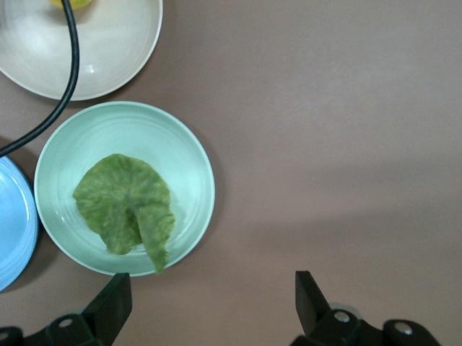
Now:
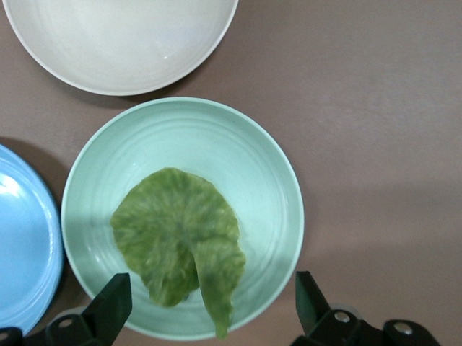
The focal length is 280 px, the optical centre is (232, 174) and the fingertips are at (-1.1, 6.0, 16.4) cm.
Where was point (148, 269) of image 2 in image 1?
[105, 229]
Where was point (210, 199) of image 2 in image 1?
[149, 176]
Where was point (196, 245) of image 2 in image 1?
[138, 209]
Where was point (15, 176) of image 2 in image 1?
out of view
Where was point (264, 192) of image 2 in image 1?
[189, 170]
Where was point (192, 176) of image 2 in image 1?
[134, 160]
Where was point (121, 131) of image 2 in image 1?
[77, 127]
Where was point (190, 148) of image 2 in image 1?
[131, 138]
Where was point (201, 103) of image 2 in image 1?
[136, 106]
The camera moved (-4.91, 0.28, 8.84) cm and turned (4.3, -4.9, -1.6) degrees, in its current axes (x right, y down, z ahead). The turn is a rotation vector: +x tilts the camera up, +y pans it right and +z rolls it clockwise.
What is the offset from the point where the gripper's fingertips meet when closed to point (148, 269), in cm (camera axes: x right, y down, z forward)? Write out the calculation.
In image 1: (105, 229)
Lens distortion: small
With the camera's turn undone = (105, 229) rotated by (-4.3, 4.9, 1.6) degrees = (129, 246)
Parallax in y = 246 − 269 = -23 px
Pixels from centre = 246 − 174 = 72 px
Depth = (focal length × move down − pixels from centre × move ahead) / parallax = (280 × 0.28 − 72 × 8.84) / (-23) = (78.4 − 636.48) / (-23) = -558.08 / (-23) = 24.3 cm
Right of the camera = (x − centre x) × depth / focal length = (148 − 232) × 24.3 / 280 = -7.3 cm
Down from the camera = (y − centre y) × depth / focal length = (269 − 174) × 24.3 / 280 = 8.2 cm
From the fingertips = (right, down, depth) − fingertips = (-7.3, 8.2, 24.3) − (-1.1, 6.0, 16.4) = (-6.2, 2.2, 7.9) cm
Between the fingers? no
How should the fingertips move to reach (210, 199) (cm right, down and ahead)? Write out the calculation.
In image 1: (149, 176)
Lens distortion: small
With the camera's turn undone = (149, 176) rotated by (-4.3, 4.9, 1.6) degrees = (174, 195)
Parallax in x = 174 − 210 = -36 px
Pixels from centre = 174 − 232 = -58 px
Depth = (focal length × move right − pixels from centre × move ahead) / parallax = (280 × (-4.91) − (-58) × 8.84) / (-36) = (-1374.8 − (-512.72)) / (-36) = -862.08 / (-36) = 23.9 cm
Right of the camera = (x − centre x) × depth / focal length = (210 − 232) × 23.9 / 280 = -1.9 cm
Down from the camera = (y − centre y) × depth / focal length = (199 − 174) × 23.9 / 280 = 2.1 cm
From the fingertips = (right, down, depth) − fingertips = (-1.9, 2.1, 23.9) − (-1.1, 6.0, 16.4) = (-0.8, -3.9, 7.5) cm
Between the fingers? no
